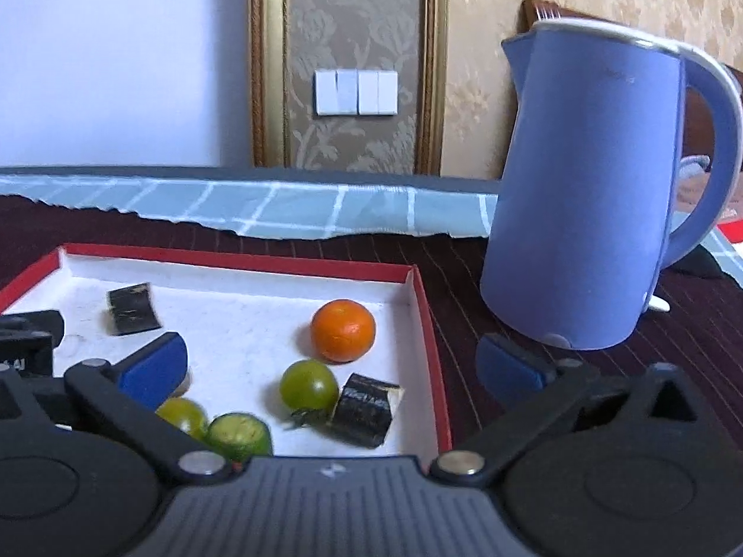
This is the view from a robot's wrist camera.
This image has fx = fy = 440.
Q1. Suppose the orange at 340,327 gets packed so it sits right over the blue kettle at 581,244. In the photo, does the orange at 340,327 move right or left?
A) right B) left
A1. A

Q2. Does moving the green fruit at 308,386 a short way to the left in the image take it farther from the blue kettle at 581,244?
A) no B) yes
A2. B

